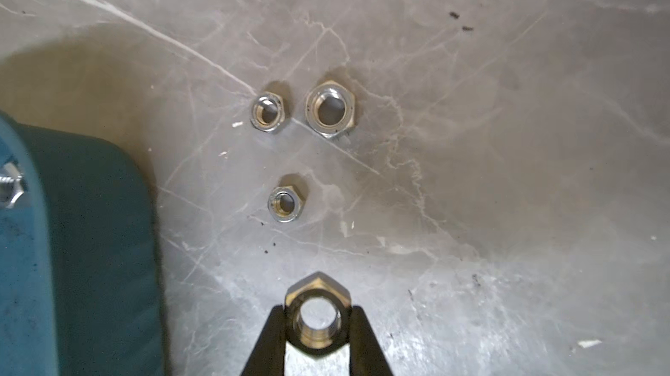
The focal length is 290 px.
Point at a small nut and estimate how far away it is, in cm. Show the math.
Location: (284, 203)
Edge pixels: (270, 213), (299, 194)
Size in the image = √((299 − 270)² + (213 − 194)²) = 35 px
True size ≈ 1.8 cm
Depth = focal length × true size ÷ size in the image = 290 × 1.8 ÷ 35 = 14.9 cm
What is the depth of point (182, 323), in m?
0.166
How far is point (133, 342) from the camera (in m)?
0.138
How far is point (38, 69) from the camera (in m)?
0.197
